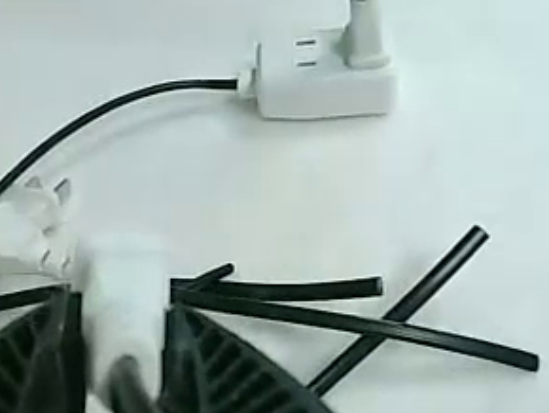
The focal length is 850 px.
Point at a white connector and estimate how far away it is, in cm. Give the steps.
Pixel: (315, 74)
Edges: (256, 54), (384, 31)
Size in the image = √((384 − 256)² + (54 − 31)²) = 130 px
True size ≈ 4.7 cm
Depth = focal length × true size / size in the image = 850 × 4.7 / 130 = 30.7 cm
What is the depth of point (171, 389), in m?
0.118
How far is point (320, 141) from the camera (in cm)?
29.8
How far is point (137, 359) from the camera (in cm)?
12.1
